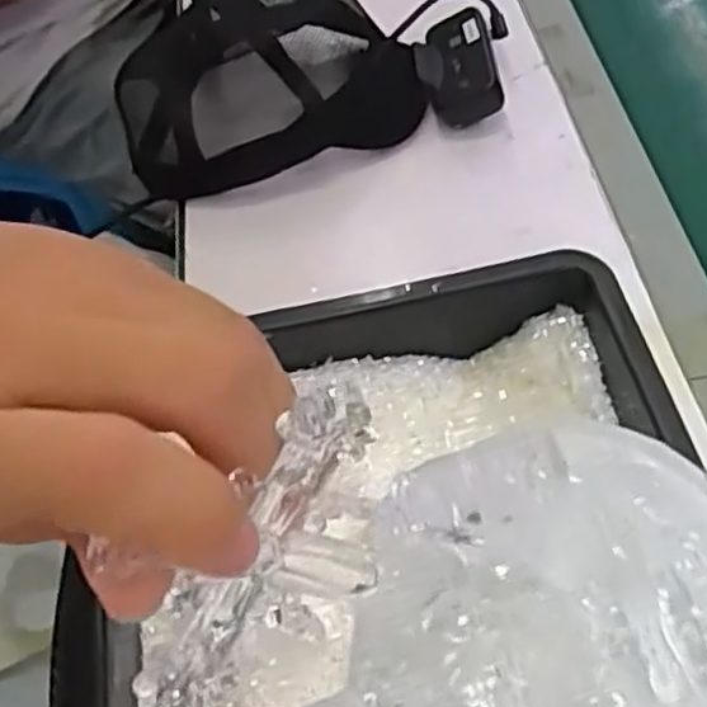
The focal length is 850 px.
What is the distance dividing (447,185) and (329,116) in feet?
0.332

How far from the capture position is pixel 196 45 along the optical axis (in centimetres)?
61.7

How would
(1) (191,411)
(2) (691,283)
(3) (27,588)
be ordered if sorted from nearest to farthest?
(1) (191,411) → (2) (691,283) → (3) (27,588)

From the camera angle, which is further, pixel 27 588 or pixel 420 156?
pixel 27 588

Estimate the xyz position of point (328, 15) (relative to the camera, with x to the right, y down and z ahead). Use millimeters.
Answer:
(-19, -261, 633)

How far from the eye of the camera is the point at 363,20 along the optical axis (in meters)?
0.627

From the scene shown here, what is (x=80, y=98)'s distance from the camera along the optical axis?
3.108 ft

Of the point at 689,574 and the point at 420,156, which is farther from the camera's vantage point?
the point at 420,156

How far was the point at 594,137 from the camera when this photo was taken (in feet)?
2.020

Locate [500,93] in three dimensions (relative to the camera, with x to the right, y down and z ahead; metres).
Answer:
(0.110, -0.195, 0.613)

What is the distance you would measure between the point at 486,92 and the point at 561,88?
0.299 feet

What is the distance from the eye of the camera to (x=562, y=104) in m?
0.634

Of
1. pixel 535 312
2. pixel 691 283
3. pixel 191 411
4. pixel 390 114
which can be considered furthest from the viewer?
pixel 390 114

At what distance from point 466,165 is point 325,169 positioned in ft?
0.345

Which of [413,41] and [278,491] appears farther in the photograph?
[413,41]

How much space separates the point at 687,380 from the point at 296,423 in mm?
366

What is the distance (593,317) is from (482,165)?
0.210 meters

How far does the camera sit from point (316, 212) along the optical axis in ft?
2.026

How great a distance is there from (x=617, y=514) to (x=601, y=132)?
0.454 meters

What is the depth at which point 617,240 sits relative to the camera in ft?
1.865

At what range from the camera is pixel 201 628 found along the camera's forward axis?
202mm

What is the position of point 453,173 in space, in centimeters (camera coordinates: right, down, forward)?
(7.6, -13.6, 62.2)

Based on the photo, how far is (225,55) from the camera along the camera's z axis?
0.646 m
